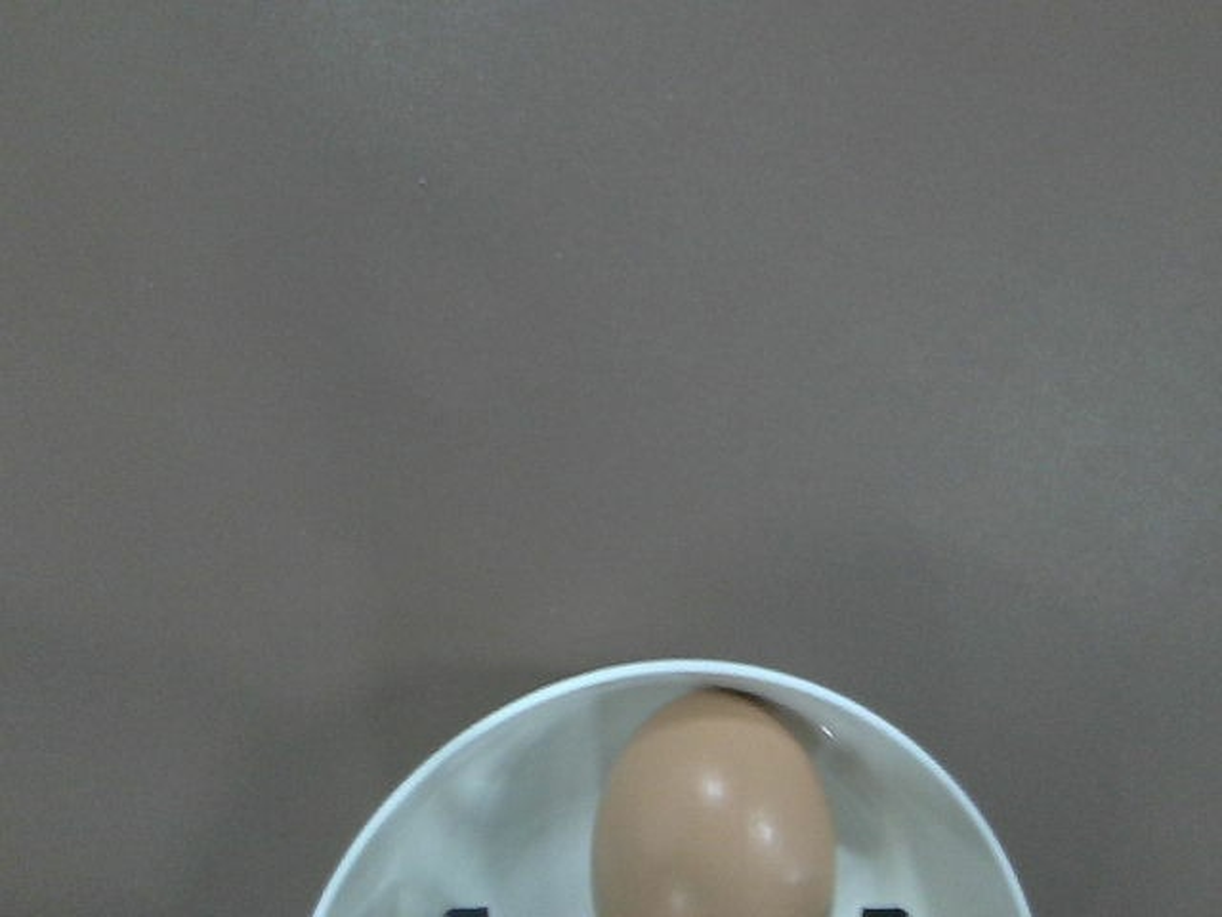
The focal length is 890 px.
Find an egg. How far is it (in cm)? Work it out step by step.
Pixel: (715, 820)
Edge pixels: (600, 803), (825, 803)
Span in pixels = 825 - 600 = 225 px
True span: about 3.7 cm
Depth = focal length * true span / span in pixels = 890 * 3.7 / 225 = 14.6 cm
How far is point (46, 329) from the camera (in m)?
0.175
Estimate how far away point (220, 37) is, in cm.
18.1
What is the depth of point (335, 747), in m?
0.176
